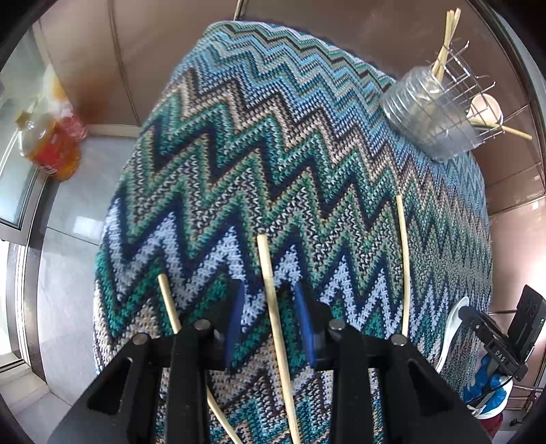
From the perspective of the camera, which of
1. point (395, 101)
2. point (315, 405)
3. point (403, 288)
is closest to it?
point (315, 405)

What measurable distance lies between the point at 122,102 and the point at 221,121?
0.509m

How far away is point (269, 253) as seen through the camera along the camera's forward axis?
0.443ft

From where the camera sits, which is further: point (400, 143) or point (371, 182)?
point (400, 143)

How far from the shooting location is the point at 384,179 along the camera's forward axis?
180 mm

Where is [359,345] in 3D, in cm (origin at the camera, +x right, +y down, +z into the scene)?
(3.3, 4.2, 6.4)

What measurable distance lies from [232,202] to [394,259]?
0.482 feet

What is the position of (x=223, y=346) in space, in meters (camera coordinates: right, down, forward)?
(-0.018, 0.044, 0.069)

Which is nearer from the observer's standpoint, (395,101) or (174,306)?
(174,306)

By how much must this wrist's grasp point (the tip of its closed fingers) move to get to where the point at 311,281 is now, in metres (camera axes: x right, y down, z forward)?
(0.028, 0.001, 0.009)

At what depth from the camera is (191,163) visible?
0.433 ft

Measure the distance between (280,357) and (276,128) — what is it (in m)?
0.170

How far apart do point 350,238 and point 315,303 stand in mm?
78

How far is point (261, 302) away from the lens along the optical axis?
0.128 meters

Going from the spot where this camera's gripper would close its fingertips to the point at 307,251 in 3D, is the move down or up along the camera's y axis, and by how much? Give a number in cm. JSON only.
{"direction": "up", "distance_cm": 2.0}

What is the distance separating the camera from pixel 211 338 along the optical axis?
72 millimetres

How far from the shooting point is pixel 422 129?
18.5 cm

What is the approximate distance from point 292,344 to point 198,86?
0.691ft

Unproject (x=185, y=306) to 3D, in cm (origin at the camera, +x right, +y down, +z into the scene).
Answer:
(-5.2, 4.7, 11.5)

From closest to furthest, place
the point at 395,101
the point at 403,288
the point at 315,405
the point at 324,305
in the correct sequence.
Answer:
the point at 324,305, the point at 315,405, the point at 403,288, the point at 395,101

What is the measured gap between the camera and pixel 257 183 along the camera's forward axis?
0.143 metres

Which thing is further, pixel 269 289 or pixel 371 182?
pixel 371 182

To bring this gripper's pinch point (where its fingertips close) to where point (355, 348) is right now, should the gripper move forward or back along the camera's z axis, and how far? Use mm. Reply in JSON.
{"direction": "back", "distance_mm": 68}

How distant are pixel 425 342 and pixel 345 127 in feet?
0.809

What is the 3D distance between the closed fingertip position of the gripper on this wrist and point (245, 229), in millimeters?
39

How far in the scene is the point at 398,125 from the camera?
7.89 inches

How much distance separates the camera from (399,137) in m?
0.207
